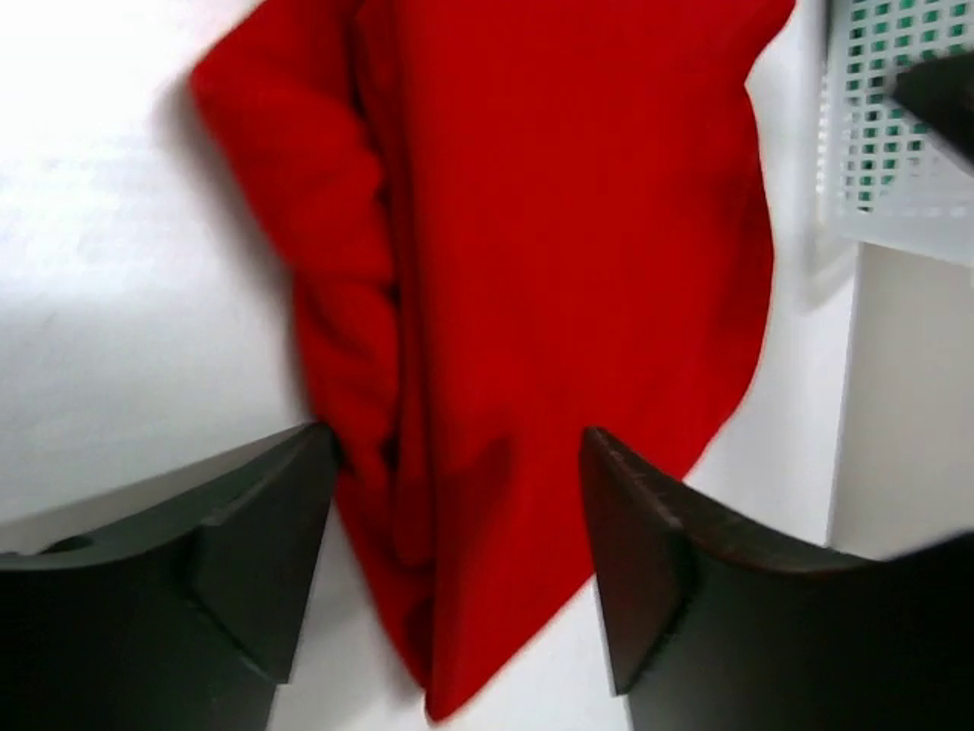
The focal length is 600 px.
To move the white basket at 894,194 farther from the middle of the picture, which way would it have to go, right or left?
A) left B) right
B

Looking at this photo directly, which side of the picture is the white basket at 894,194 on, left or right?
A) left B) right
B

